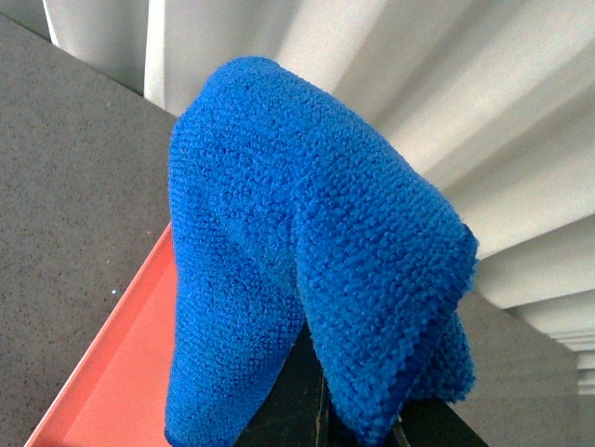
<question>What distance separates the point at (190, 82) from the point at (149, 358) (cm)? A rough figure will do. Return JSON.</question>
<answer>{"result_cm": 34}</answer>
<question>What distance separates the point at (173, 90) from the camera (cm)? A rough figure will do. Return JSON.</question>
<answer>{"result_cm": 50}</answer>
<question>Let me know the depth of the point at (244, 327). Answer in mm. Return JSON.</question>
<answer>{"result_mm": 100}</answer>
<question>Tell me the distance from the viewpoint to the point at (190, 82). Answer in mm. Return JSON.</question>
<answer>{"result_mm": 482}</answer>
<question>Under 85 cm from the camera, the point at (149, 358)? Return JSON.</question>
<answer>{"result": true}</answer>
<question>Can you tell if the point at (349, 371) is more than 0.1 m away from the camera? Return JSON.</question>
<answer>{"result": false}</answer>
